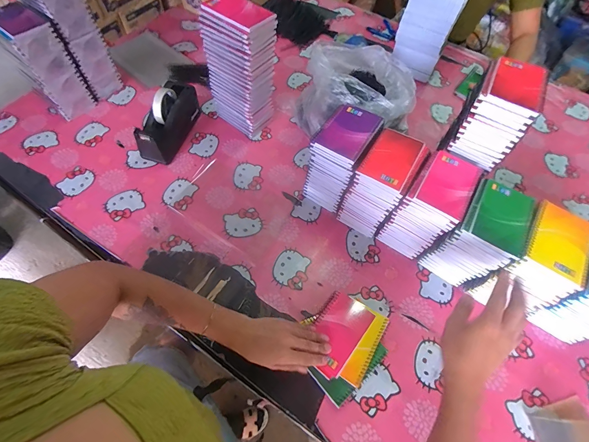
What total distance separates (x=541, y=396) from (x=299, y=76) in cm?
96.2

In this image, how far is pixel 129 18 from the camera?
2114 mm

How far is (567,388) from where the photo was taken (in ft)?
1.908

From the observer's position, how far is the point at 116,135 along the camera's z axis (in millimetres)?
788

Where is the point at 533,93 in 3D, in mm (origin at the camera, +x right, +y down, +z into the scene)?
(406, -218, 528)

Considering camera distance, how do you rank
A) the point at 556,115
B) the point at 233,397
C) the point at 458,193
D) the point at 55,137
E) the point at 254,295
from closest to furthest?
the point at 458,193
the point at 254,295
the point at 55,137
the point at 556,115
the point at 233,397

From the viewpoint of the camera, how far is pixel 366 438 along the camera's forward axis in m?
0.516

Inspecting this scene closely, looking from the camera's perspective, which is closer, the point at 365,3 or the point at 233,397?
the point at 233,397

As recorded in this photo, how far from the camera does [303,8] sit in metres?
1.068

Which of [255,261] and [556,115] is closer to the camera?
[255,261]

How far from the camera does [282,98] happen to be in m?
0.896

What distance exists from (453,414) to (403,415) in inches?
7.37

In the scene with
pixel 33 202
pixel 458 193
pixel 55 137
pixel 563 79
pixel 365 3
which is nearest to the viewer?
pixel 458 193

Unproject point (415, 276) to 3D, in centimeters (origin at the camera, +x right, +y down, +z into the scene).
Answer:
(25.5, 11.6, 65.6)

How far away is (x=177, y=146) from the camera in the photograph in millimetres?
769

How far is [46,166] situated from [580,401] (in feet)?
4.042

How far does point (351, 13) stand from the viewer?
1.167m

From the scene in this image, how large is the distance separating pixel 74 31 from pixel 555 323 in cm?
121.7

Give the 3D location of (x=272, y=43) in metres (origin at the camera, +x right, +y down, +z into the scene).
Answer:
(-0.050, -0.384, 0.639)

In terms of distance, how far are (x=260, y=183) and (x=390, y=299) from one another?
39.1 centimetres

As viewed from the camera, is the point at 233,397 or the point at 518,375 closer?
the point at 518,375

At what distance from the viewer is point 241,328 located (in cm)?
49.6

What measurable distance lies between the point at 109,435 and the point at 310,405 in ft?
1.299
